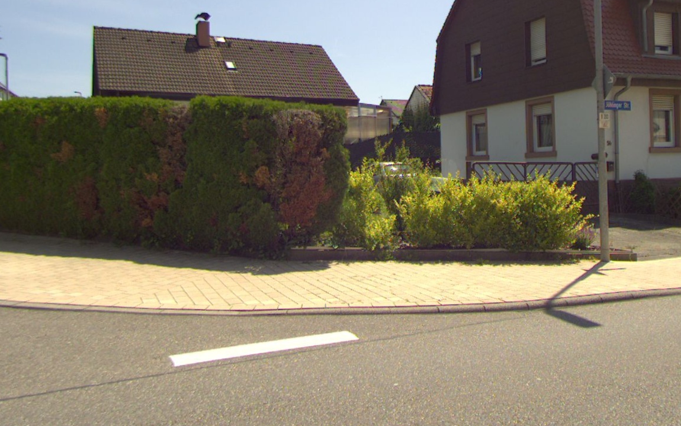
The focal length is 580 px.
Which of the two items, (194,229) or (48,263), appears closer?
(48,263)

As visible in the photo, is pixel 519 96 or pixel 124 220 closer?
pixel 124 220

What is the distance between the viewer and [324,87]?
100 ft

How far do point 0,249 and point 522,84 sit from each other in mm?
15016

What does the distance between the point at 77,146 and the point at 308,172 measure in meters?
4.22

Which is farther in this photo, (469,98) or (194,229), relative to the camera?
(469,98)

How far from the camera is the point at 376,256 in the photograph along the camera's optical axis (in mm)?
9076

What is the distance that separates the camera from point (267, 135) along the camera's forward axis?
878 cm

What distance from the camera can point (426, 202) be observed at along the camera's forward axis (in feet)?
30.6

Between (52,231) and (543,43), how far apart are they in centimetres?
1405

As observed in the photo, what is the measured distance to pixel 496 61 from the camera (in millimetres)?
19563

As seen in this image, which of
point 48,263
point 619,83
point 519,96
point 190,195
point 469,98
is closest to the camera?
point 48,263

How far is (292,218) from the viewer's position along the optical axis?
8865 mm

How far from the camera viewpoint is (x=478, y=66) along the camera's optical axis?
2062cm

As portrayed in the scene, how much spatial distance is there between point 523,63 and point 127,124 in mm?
13254

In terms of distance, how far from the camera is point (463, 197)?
9698 millimetres

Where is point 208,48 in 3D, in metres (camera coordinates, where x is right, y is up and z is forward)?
(-6.98, 8.41, 30.86)

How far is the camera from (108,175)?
9.68 meters

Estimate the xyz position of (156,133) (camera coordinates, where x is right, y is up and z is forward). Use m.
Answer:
(-2.90, 1.21, 9.33)

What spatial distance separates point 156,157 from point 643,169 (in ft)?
44.8

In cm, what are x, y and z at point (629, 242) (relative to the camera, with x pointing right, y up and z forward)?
(570, -56, 1129)

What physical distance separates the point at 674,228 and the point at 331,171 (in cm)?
874

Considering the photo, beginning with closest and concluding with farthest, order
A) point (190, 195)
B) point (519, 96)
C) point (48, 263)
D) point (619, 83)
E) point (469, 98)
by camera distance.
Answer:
point (48, 263) < point (190, 195) < point (619, 83) < point (519, 96) < point (469, 98)
